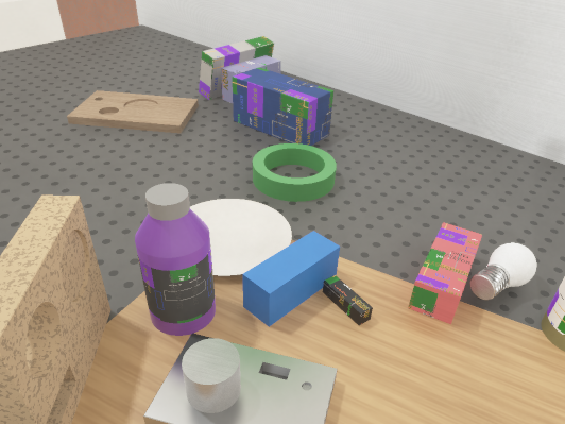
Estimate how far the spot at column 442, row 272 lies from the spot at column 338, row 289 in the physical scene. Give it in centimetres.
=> 9.4
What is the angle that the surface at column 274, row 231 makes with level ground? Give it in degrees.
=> 17
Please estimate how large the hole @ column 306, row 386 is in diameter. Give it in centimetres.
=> 0.7
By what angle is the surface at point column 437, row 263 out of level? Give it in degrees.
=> 0
